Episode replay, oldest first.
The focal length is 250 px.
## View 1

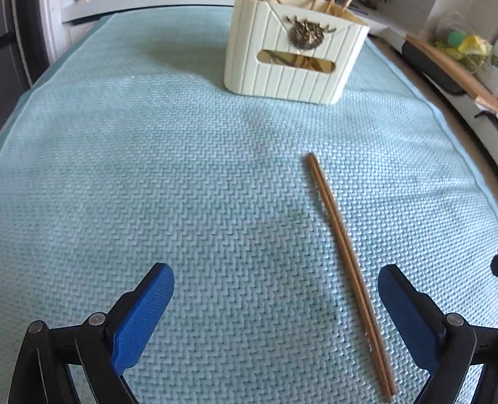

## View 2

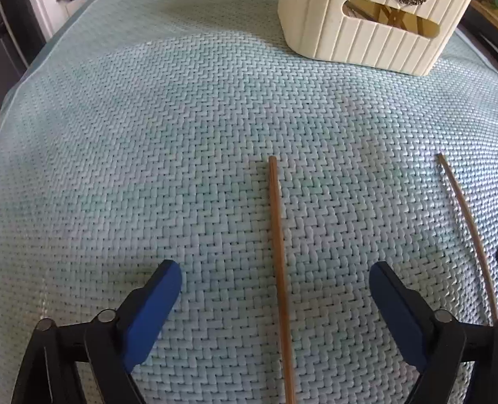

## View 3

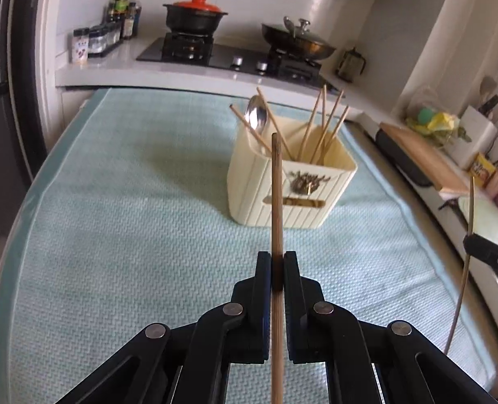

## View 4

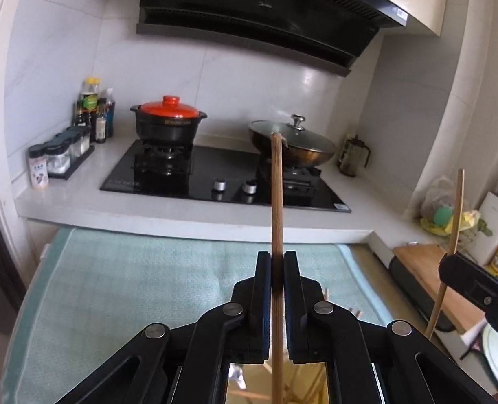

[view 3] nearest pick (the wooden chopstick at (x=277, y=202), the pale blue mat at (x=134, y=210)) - the wooden chopstick
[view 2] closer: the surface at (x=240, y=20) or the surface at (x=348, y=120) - the surface at (x=348, y=120)
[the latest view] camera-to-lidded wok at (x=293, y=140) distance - 71.9 cm
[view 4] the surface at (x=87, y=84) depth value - 74.2 cm
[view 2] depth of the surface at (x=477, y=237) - 12.1 cm
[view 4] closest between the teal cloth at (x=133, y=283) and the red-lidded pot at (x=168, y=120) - the teal cloth
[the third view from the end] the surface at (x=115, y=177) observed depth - 14.1 cm
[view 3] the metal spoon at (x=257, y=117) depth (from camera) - 35.9 cm
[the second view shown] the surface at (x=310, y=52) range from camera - 18.0 cm
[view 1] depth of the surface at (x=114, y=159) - 21.8 cm
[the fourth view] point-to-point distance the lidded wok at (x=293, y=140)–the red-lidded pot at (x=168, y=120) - 36.7 cm
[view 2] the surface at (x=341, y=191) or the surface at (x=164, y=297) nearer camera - the surface at (x=164, y=297)
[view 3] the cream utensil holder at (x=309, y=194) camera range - 33.7 cm
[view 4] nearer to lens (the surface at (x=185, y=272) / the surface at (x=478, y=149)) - the surface at (x=185, y=272)
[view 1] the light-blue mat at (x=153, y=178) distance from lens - 21.1 cm
